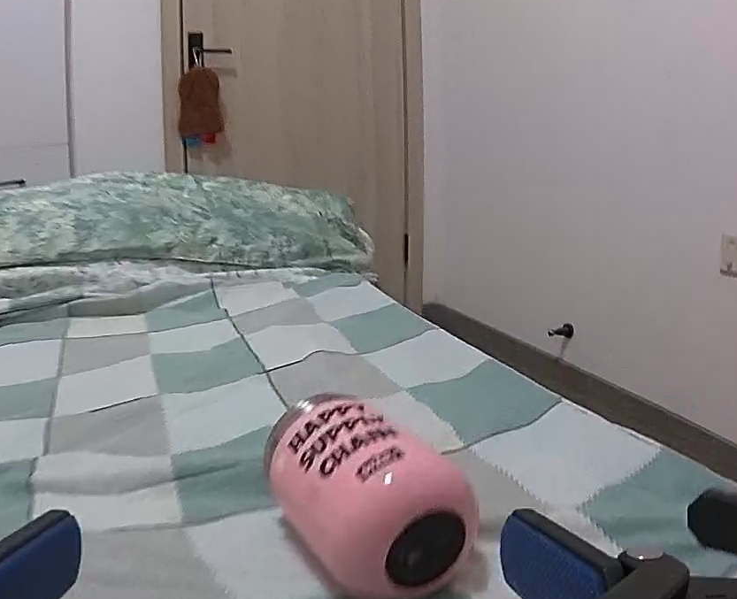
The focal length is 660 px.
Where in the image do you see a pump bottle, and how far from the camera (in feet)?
Not in the image.
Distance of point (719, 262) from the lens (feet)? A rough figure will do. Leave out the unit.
4
